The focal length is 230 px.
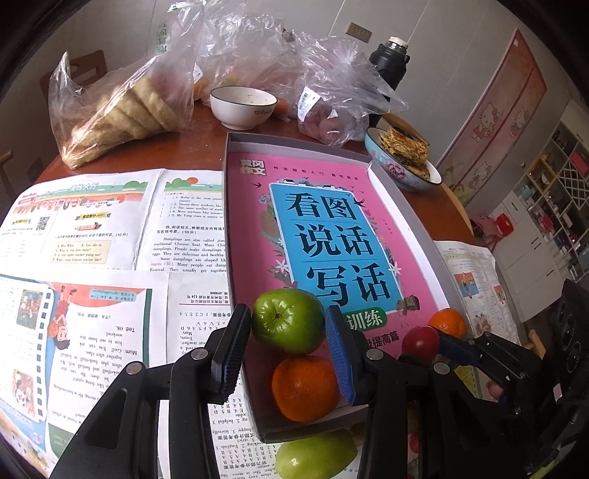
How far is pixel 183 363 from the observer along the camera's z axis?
0.071 m

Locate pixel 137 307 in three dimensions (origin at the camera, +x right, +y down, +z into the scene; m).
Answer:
(-0.117, 0.042, 0.141)

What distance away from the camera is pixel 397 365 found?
2.78 inches

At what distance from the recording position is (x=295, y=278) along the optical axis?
18.7 cm

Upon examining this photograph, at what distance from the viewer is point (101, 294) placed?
0.440 ft

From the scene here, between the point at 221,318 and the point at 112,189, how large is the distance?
0.198m

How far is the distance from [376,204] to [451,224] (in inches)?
9.27

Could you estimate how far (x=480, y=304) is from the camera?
0.870 feet

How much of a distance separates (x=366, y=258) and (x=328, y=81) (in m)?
0.307

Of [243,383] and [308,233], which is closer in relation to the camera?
[243,383]

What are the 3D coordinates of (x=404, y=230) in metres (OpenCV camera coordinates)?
(0.152, -0.029, 0.273)

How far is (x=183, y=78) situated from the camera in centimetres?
23.5

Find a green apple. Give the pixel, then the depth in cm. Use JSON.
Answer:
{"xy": [288, 321], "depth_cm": 11.5}

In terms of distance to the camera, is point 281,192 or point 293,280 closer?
point 293,280

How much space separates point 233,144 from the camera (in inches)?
10.23

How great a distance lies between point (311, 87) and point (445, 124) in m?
1.390

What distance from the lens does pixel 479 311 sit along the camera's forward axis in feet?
0.833

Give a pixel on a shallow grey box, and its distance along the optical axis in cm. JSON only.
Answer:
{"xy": [425, 248], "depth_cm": 24.3}

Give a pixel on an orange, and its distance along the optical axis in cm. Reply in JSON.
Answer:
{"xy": [304, 389], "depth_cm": 10.3}
